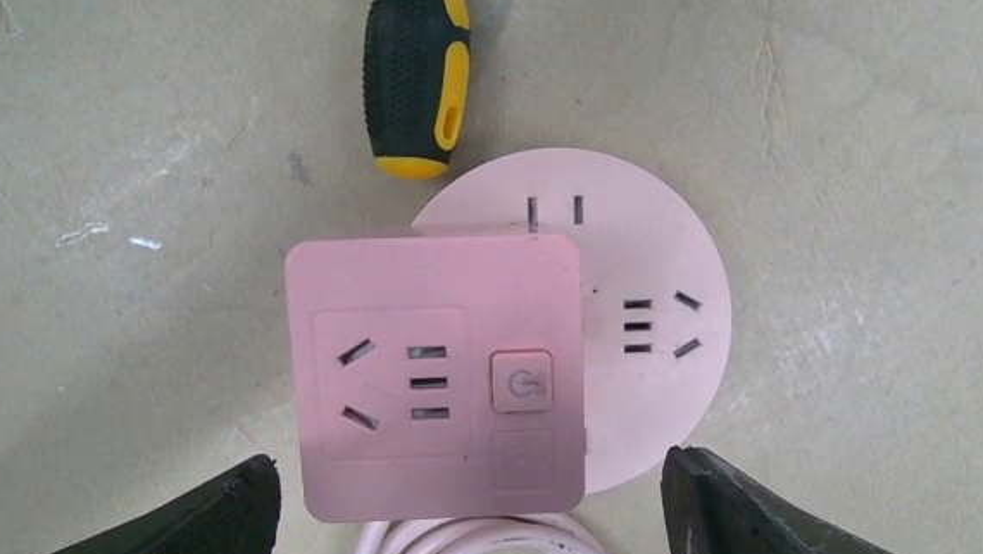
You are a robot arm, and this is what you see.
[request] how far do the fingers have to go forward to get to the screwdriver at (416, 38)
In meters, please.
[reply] 0.106
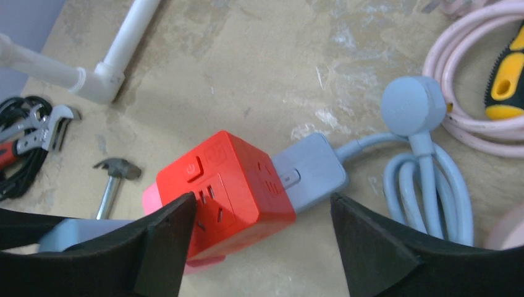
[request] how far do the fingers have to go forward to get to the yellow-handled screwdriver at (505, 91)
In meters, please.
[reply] 0.049
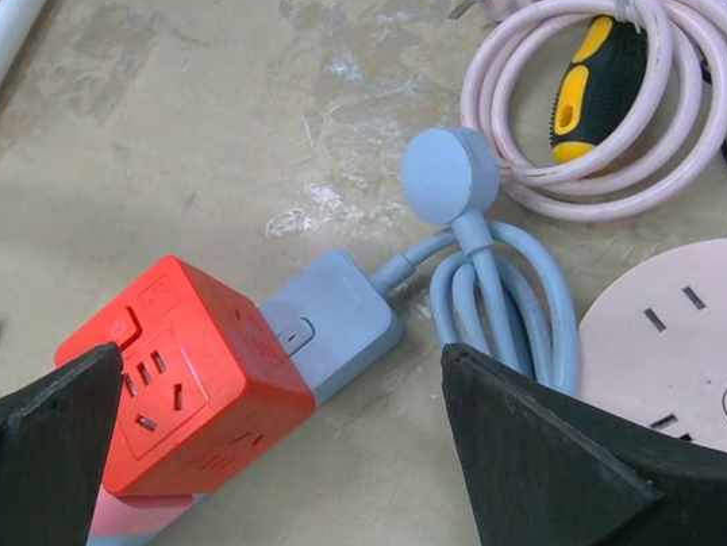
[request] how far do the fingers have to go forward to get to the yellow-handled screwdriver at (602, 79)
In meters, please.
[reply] 0.113
